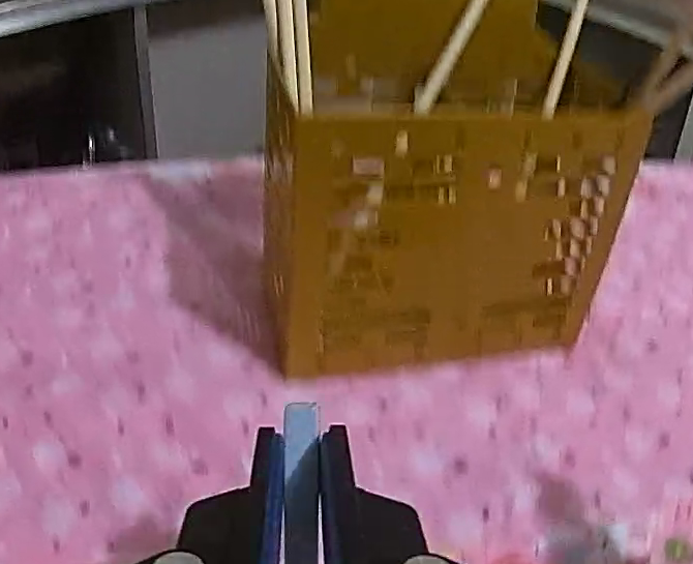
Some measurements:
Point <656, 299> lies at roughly 35.1 centimetres from the camera.
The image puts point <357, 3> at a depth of 25.7 centimetres.
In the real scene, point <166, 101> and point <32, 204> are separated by 74.8 centimetres, point to point.
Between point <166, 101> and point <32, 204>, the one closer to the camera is point <32, 204>.
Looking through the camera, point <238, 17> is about 106.8 centimetres away.
